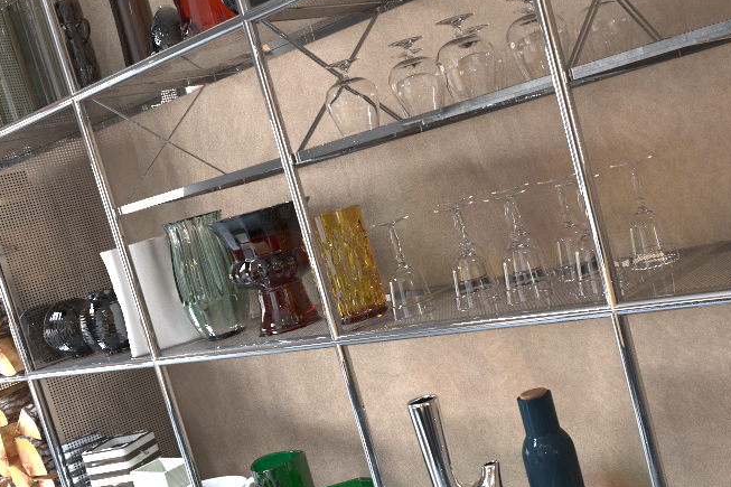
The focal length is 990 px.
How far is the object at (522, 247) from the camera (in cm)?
175.6
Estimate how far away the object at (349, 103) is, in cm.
169.0
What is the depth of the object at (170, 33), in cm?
196.6
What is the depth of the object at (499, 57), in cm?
171.3
